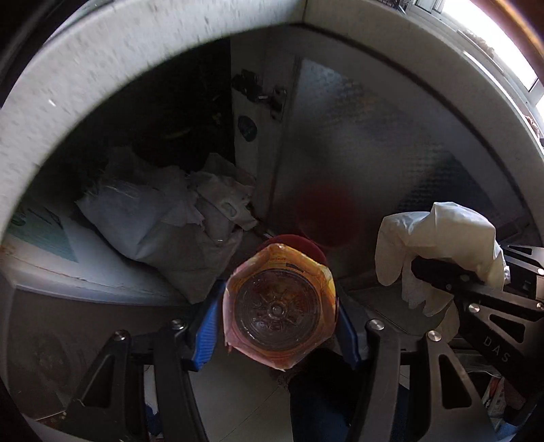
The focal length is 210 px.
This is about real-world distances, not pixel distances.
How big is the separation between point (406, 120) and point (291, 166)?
23.9 cm

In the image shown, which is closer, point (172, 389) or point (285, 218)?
point (172, 389)

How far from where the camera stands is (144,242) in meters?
0.341

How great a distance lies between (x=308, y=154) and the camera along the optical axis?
1.055ft

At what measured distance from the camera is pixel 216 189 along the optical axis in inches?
19.86

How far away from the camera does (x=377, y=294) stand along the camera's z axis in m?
0.583

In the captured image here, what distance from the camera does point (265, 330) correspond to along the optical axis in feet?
0.312

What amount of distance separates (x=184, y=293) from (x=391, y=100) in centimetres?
66.7

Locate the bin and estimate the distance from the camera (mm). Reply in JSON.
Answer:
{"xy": [357, 143], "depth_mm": 241}

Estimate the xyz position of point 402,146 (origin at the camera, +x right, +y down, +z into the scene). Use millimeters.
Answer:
(148, -96, 195)

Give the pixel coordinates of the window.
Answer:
(493, 37)

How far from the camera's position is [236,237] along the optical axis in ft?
2.201

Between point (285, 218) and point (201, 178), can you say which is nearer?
point (201, 178)

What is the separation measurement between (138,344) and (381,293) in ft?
2.126

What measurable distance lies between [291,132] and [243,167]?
20.7 cm

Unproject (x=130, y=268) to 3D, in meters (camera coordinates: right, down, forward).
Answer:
(-0.305, 0.083, 0.353)

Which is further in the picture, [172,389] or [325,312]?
[325,312]

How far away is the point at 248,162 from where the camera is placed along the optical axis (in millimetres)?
452

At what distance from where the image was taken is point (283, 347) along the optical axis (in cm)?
9.2
